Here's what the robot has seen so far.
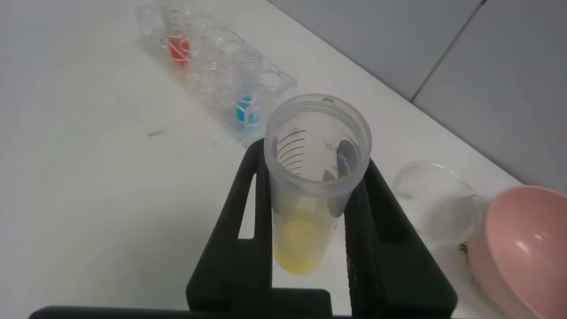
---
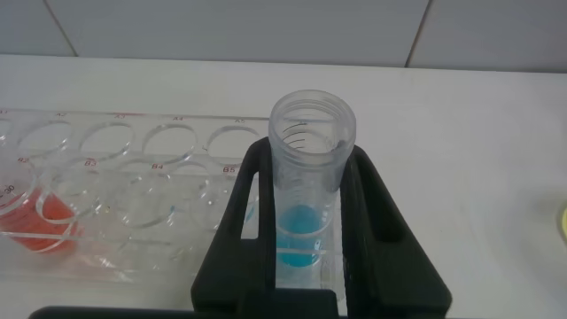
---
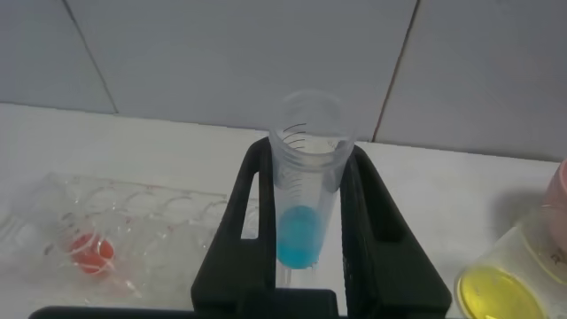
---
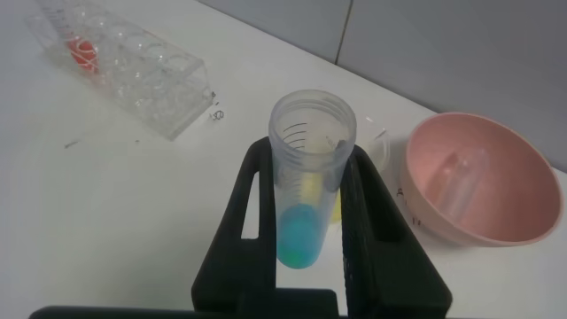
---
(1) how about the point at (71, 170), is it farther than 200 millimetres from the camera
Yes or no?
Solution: Yes
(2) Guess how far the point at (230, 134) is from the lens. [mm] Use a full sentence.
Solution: Along the camera's viewing axis, the point at (230, 134) is 383 millimetres out.
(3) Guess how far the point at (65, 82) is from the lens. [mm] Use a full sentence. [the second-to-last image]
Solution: From the lens, the point at (65, 82) is about 428 millimetres away.
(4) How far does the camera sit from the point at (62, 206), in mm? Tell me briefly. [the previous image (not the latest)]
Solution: The point at (62, 206) is at a depth of 342 millimetres.
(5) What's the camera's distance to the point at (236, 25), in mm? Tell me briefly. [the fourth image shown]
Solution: The camera depth at the point at (236, 25) is 513 millimetres.
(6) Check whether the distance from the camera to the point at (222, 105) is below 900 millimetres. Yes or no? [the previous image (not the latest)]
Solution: Yes
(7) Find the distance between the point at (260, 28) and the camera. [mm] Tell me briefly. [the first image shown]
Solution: The camera depth at the point at (260, 28) is 528 millimetres.
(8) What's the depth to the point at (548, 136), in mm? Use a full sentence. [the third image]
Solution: The camera sees the point at (548, 136) at a depth of 373 millimetres.
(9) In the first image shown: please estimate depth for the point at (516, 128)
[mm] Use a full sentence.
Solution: The point at (516, 128) has a depth from the camera of 374 millimetres.
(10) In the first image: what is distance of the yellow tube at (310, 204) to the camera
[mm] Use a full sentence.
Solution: From where the picture was taken, the yellow tube at (310, 204) is about 99 millimetres away.
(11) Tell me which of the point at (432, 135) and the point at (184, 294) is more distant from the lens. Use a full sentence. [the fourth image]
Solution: Given the point at (432, 135) and the point at (184, 294), the farther one from the lens is the point at (432, 135).
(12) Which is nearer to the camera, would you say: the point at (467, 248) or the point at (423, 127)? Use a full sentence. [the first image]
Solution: Comparing the point at (467, 248) and the point at (423, 127), the smaller distance from the camera belongs to the point at (467, 248).
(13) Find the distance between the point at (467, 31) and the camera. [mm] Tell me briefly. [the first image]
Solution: The camera depth at the point at (467, 31) is 352 millimetres.
